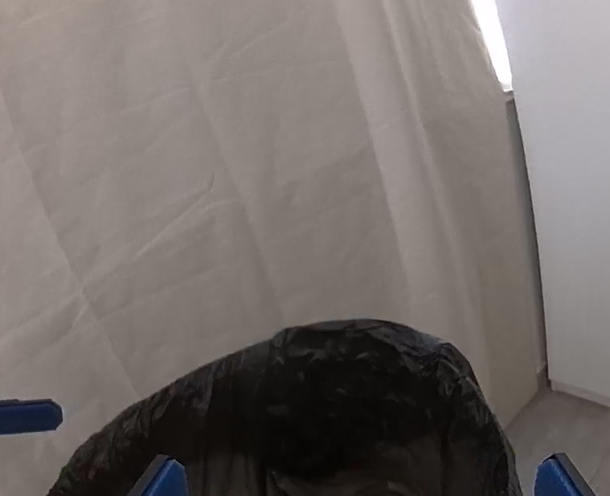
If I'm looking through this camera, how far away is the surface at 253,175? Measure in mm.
approximately 698 millimetres
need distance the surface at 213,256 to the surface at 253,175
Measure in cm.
approximately 12.8 centimetres
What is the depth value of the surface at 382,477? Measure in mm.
approximately 308 millimetres
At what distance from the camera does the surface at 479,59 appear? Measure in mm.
approximately 995 millimetres
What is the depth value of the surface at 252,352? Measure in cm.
approximately 29.9 centimetres
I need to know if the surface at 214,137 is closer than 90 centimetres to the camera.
yes
